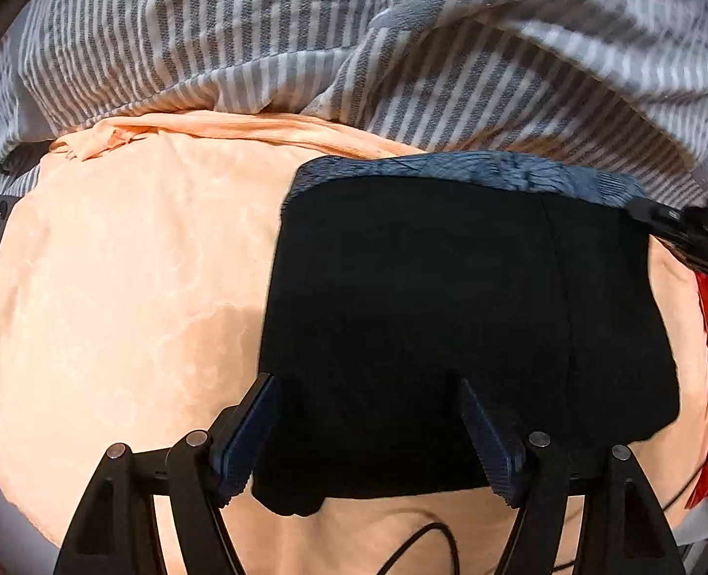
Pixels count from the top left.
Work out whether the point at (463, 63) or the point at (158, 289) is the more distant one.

point at (158, 289)

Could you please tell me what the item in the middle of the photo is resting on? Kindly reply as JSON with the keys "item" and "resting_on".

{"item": "black cloth item", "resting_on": "peach-coloured fabric"}

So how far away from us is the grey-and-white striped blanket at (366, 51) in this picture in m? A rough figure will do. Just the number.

0.17

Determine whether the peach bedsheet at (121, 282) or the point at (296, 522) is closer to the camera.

point at (296, 522)

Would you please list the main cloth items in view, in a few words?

Black garment, peach fabric, grey-and-white striped fabric

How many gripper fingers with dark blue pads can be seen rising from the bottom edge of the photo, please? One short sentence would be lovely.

There are two gripper fingers with dark blue pads.

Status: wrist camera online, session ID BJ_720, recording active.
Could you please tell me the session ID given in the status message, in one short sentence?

The session ID is BJ_720.

